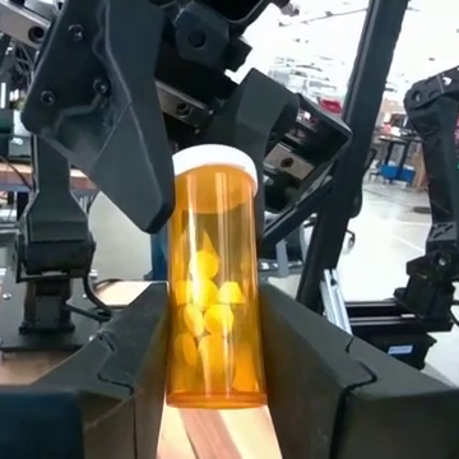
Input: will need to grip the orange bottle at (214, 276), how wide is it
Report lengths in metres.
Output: 0.022 metres
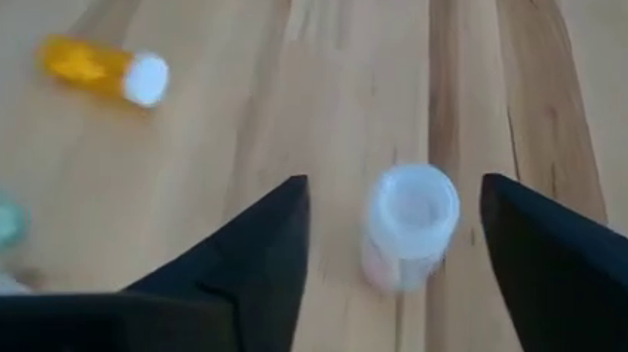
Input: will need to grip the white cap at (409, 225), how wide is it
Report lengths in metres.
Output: 0.030 metres
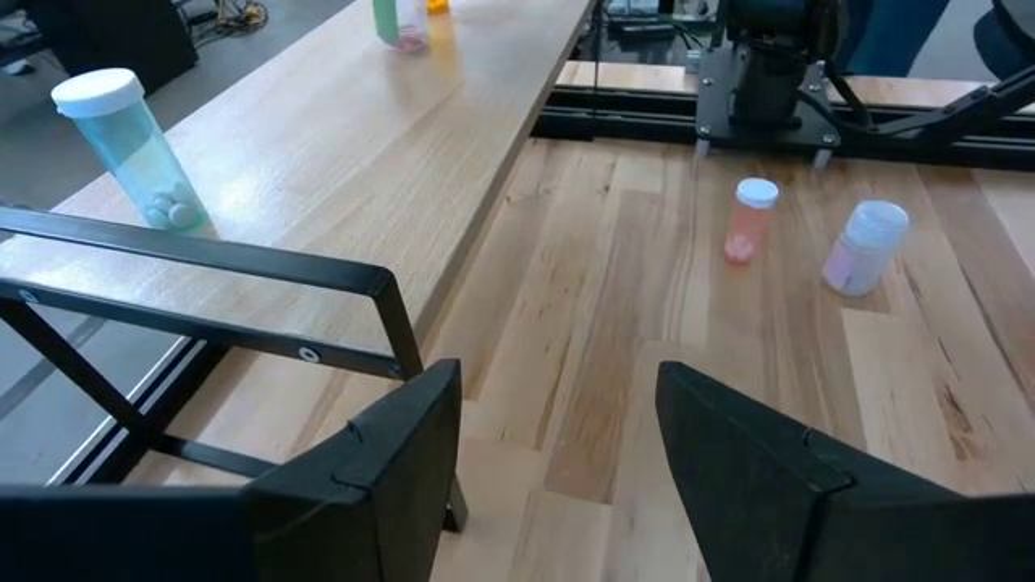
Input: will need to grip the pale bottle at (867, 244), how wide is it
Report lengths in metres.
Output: 0.035 metres
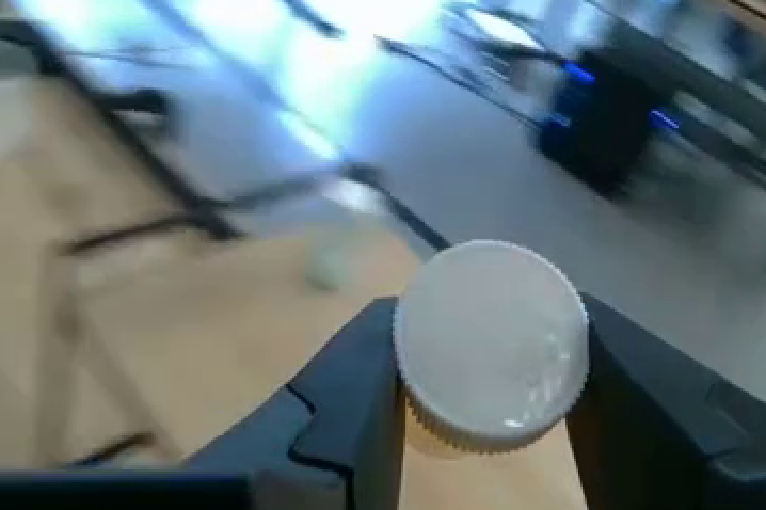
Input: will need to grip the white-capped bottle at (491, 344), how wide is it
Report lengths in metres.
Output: 0.025 metres
